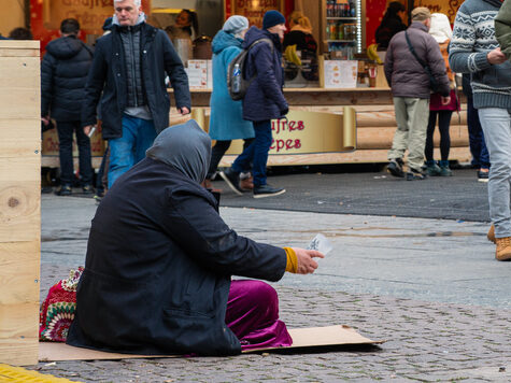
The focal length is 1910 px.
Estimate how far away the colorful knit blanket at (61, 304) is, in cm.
813.8
